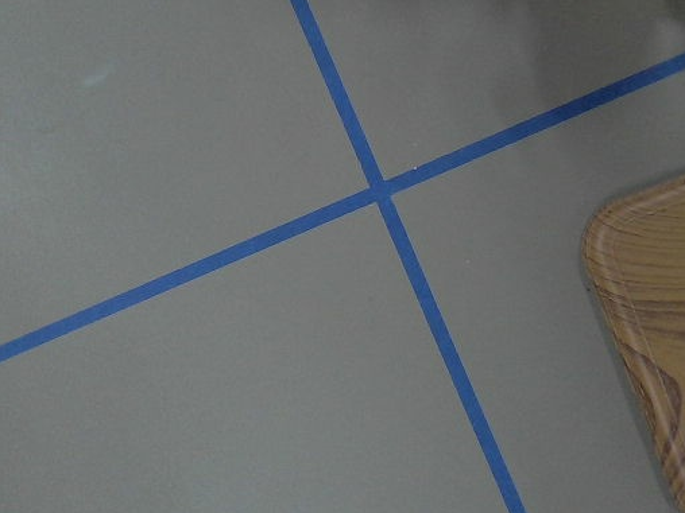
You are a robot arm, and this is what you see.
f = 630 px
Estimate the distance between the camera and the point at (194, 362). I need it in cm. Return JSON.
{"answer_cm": 41.6}
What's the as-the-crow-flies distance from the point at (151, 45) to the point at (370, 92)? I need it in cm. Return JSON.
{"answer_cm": 14.7}
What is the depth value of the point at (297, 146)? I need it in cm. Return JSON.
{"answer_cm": 40.6}
